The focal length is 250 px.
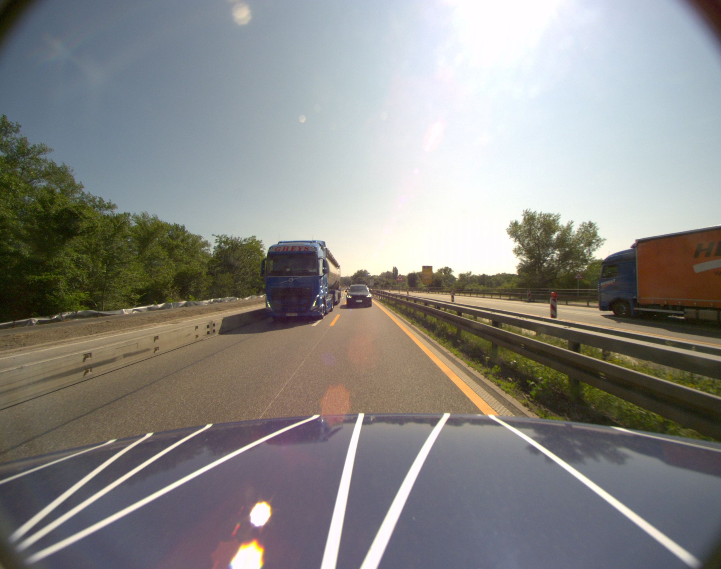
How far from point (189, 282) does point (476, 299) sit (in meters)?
33.2

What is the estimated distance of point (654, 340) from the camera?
8.92 meters

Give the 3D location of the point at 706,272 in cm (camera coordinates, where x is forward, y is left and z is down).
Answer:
(1004, -1368, -60)

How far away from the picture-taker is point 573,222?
3277cm

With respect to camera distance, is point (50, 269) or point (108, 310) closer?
point (50, 269)

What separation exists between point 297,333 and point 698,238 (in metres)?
16.4

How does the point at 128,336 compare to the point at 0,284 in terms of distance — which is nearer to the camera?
the point at 128,336

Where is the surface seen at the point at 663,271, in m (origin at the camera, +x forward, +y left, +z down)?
(11.53, -13.75, -0.74)

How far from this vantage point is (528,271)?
34183 millimetres

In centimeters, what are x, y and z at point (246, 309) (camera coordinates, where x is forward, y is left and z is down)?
(2036, 926, 179)

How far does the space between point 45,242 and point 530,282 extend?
44.5 metres

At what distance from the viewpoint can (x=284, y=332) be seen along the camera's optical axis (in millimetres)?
9547

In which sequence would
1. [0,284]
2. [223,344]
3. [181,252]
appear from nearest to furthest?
1. [223,344]
2. [0,284]
3. [181,252]

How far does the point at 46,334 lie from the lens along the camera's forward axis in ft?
28.8

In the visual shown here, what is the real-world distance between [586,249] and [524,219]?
7723mm

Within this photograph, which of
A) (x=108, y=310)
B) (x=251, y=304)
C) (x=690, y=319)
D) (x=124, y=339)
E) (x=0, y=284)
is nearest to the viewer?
(x=124, y=339)

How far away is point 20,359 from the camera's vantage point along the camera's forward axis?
21.8ft

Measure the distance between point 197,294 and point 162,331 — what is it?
58.4 ft

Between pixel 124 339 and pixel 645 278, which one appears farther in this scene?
pixel 645 278

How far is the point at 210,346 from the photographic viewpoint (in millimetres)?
7579

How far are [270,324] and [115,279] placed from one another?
13.1m

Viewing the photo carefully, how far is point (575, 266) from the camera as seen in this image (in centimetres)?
3163

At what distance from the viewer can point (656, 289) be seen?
38.7 feet
